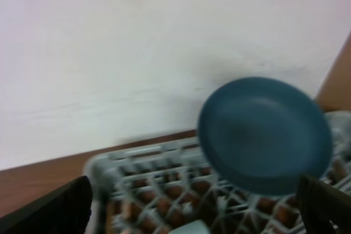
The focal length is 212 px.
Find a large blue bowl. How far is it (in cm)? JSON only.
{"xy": [263, 132], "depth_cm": 35.9}
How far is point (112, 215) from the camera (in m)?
0.388
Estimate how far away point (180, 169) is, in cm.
43.0
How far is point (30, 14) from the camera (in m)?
0.262
